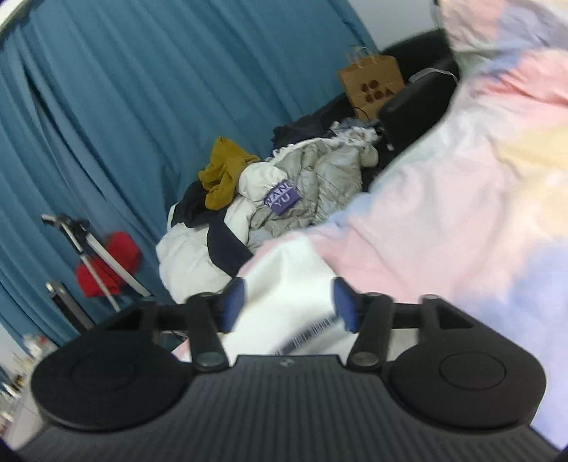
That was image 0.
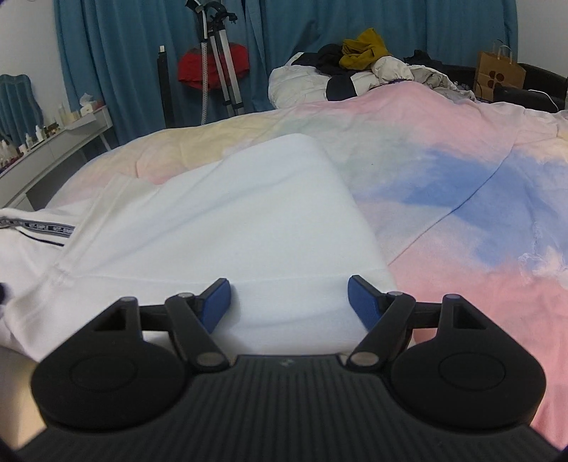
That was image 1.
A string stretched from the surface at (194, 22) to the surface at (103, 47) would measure sixty-five centimetres.
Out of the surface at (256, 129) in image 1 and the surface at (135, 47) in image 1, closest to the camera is the surface at (256, 129) in image 1.
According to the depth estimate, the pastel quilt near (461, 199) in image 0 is twenty-eight centimetres from the camera.
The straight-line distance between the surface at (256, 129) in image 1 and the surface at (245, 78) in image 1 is one hundred six centimetres.
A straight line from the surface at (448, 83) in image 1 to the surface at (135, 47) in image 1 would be one hundred sixty-eight centimetres long.
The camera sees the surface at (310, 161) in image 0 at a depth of ninety-four centimetres.
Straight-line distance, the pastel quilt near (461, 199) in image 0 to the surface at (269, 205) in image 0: sixty-seven centimetres.
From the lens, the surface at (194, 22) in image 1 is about one hundred four centimetres away.
